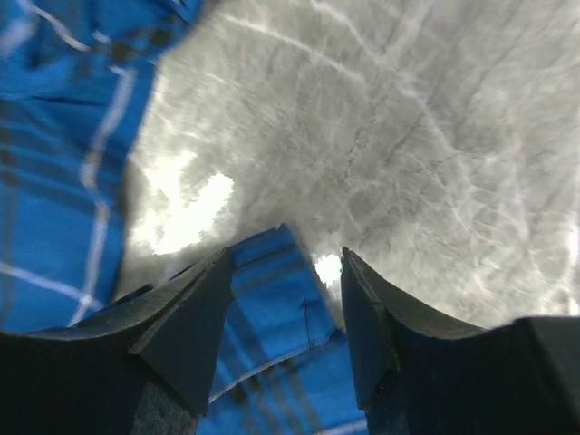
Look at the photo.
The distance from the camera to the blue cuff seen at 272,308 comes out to 154 mm.
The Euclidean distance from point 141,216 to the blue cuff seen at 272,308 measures 70 mm.
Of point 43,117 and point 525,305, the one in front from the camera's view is point 43,117.
